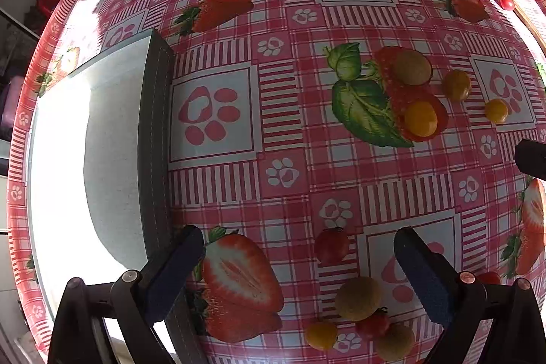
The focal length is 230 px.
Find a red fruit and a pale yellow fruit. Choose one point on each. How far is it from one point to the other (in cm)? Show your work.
Red fruit: pixel (331, 245), depth ≈ 12.1 cm
Pale yellow fruit: pixel (357, 298), depth ≈ 10.9 cm
Difference in the image plane ≈ 3.3 cm
Depth difference = 12.1 − 10.9 = 1.2 cm
Distance = √(difference in the image plane² + depth difference²) = √(3.3² + 1.2²) = 3.5 cm
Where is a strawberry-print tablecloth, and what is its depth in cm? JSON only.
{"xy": [287, 114], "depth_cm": 14.7}
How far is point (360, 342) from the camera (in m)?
0.12
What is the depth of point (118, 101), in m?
0.16
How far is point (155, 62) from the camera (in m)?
0.13
